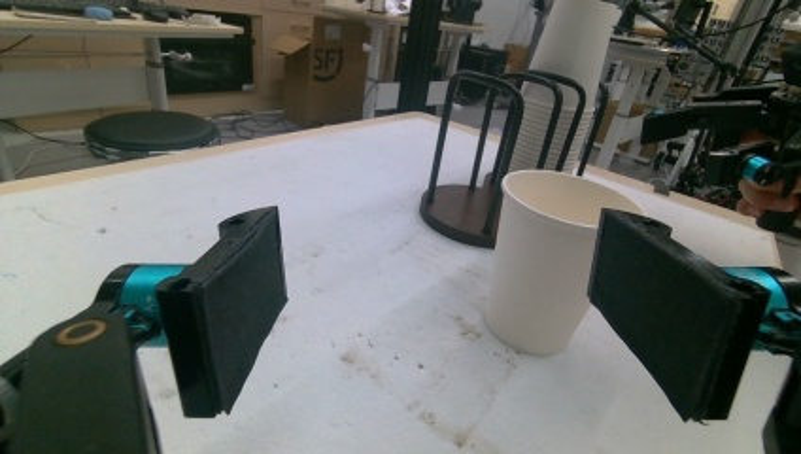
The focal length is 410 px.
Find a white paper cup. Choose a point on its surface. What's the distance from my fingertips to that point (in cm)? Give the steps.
Where the fingertips would meet: pixel (435, 254), depth ≈ 11.4 cm
White paper cup: pixel (537, 303), depth ≈ 22.3 cm
Ahead = object depth - fingertip depth = 22.3 - 11.4 = 10.9 cm
Right of the fingertips ≈ 6.5 cm
Down from the fingertips ≈ 3.4 cm
Distance = sqrt(ahead^2 + right^2 + down^2) = sqrt(10.9^2 + 6.5^2 + 3.4^2) = 13.1 cm
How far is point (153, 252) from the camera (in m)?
0.276
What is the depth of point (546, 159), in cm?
39.9
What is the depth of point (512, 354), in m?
0.239
